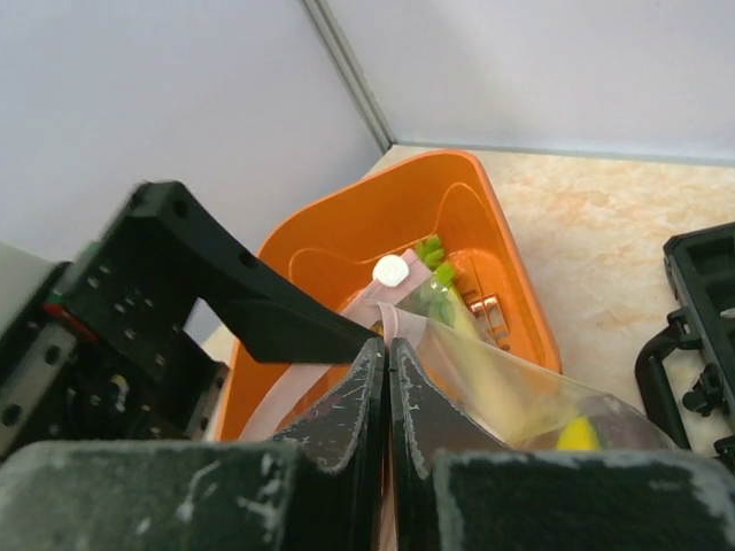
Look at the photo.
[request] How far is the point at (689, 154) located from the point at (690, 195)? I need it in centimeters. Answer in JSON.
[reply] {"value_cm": 8.7}
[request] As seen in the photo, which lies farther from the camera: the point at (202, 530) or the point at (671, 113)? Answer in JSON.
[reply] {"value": "point at (671, 113)"}
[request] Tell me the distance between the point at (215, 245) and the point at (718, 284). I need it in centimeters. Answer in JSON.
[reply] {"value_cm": 42.9}
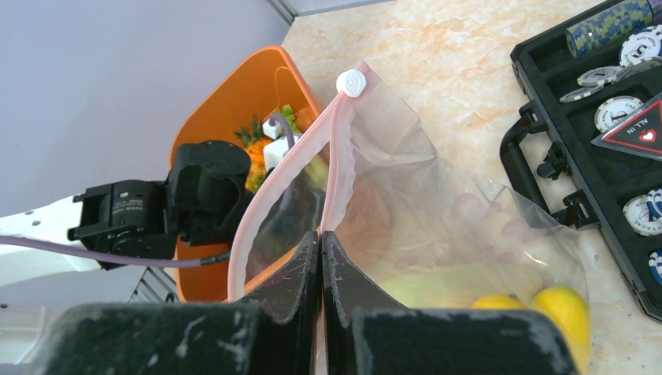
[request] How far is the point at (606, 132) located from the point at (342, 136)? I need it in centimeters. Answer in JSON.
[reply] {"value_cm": 31.3}
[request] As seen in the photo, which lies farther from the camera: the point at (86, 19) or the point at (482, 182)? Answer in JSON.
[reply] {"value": "point at (86, 19)"}
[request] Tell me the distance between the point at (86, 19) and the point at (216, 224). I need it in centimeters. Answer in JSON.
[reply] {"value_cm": 54.7}
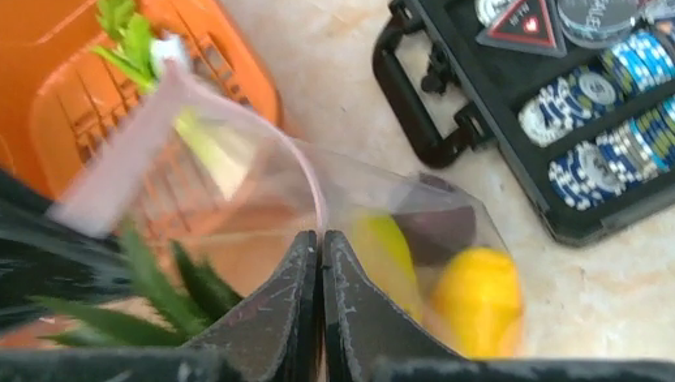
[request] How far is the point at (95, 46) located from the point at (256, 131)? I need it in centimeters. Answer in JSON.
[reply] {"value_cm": 48.2}
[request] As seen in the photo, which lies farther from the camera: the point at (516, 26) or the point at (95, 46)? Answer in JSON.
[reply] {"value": "point at (95, 46)"}
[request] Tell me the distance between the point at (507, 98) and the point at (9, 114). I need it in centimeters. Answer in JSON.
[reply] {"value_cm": 49.1}
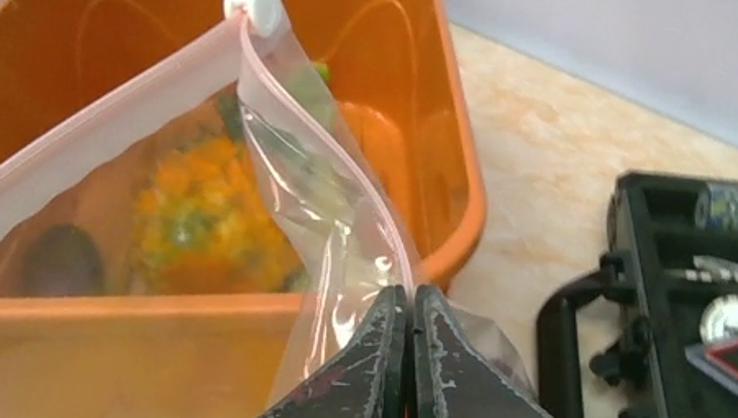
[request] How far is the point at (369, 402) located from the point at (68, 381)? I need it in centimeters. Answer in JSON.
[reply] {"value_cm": 22.3}
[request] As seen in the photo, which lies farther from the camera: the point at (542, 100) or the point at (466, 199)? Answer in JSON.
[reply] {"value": "point at (542, 100)"}
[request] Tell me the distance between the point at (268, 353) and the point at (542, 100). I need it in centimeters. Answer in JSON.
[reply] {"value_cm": 49.0}
